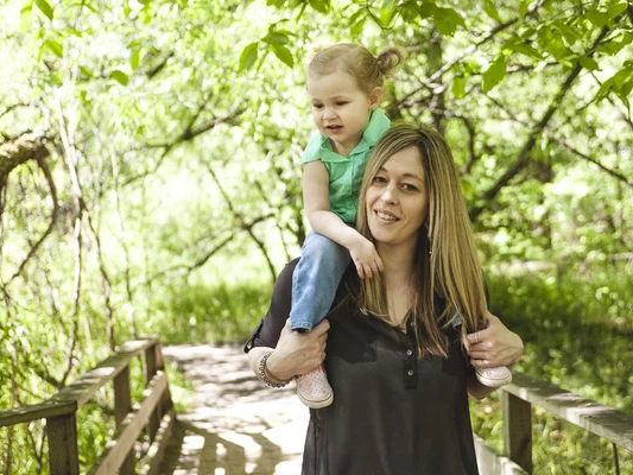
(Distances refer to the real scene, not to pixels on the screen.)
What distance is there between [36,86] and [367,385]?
352 cm

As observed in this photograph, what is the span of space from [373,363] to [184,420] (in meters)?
4.81

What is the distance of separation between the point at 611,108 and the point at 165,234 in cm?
707

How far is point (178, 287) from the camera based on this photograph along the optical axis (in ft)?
39.4

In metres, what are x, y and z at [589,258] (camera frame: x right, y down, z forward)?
(3.35, 0.25, 9.73)

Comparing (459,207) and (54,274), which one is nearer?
(459,207)

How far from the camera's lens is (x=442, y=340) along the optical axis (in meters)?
2.08

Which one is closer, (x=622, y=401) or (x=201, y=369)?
(x=622, y=401)

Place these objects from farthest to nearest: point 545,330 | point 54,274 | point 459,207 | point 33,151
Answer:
point 545,330 > point 54,274 > point 33,151 > point 459,207

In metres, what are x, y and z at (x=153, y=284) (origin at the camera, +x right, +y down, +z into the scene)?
(-2.33, 0.67, 11.35)

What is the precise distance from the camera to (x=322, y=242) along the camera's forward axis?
220 cm

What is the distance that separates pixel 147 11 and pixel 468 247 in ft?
7.70

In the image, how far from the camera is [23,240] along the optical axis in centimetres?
555

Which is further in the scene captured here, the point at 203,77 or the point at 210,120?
the point at 210,120

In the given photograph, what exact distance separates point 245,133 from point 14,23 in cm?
262

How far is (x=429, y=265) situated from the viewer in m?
2.18

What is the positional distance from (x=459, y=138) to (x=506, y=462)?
691 cm

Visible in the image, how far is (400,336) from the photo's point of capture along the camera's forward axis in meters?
2.07

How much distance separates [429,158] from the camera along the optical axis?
210 centimetres

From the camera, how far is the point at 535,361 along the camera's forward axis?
768cm

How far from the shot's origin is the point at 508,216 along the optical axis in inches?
359

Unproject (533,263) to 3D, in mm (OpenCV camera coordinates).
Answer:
(3159, 371, 11531)

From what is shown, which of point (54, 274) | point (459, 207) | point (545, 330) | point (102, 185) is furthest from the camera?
point (545, 330)
